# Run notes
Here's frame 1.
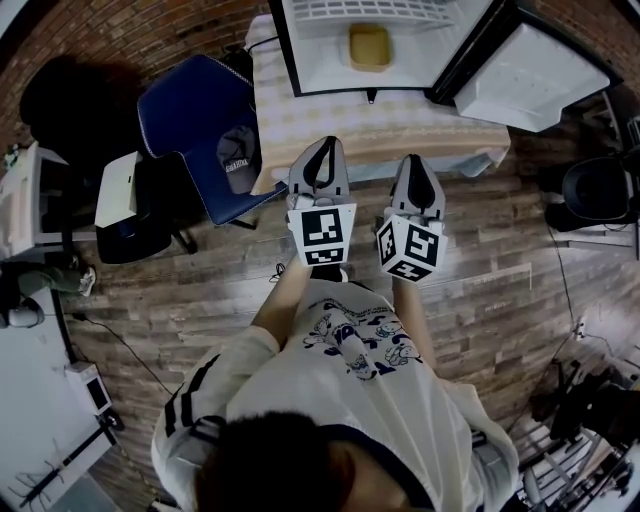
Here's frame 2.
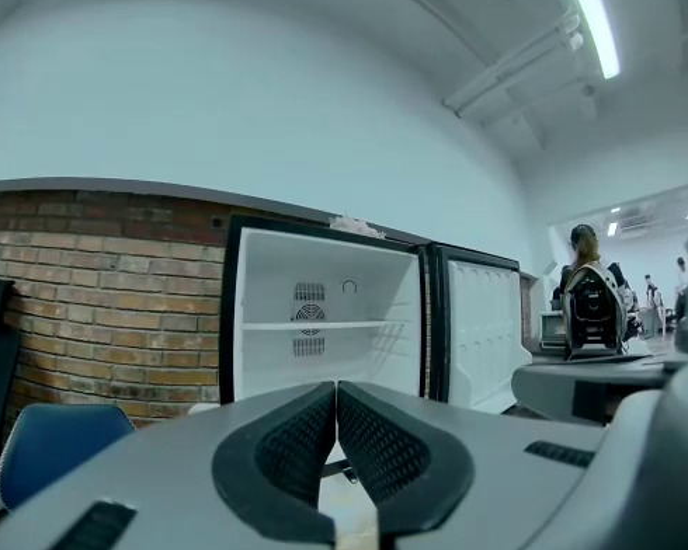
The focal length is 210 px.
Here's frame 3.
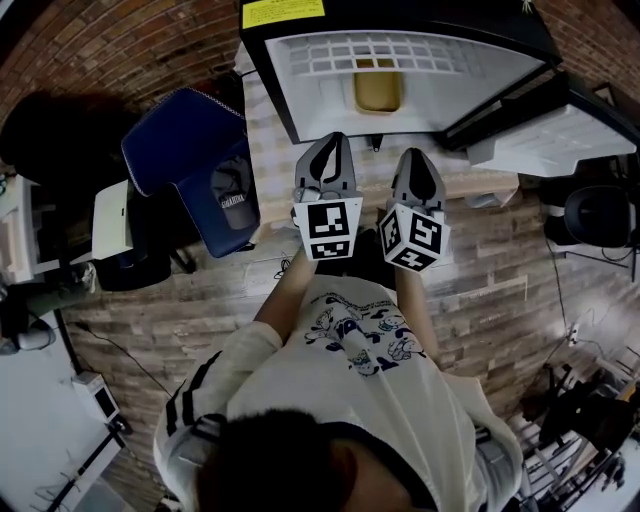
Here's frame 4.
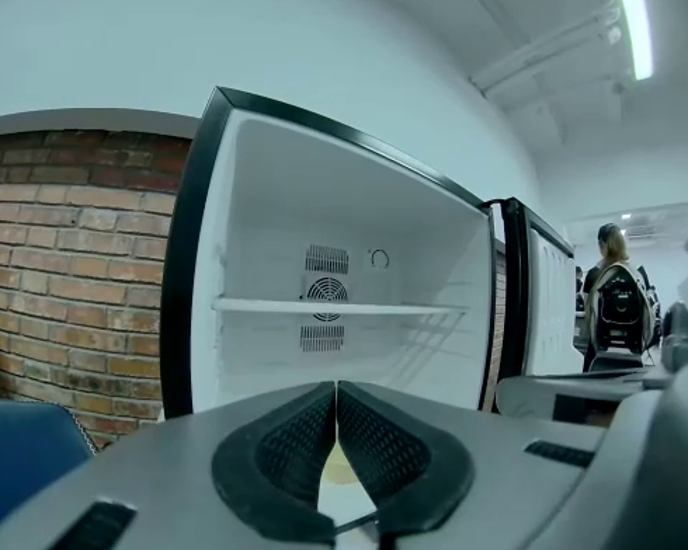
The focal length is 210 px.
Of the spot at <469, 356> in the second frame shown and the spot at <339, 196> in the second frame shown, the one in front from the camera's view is the spot at <469, 356> in the second frame shown.
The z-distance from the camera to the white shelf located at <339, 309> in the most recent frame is 8.7in.
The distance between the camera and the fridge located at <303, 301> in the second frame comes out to 22.6in.
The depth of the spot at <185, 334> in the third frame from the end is 23.0in.
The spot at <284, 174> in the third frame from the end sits 27.6in from the camera.
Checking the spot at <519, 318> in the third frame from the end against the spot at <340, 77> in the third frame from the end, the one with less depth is the spot at <519, 318> in the third frame from the end.
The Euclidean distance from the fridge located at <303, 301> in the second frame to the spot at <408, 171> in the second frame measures 35.7in.
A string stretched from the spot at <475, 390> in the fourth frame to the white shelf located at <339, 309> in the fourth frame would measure 11.3in.
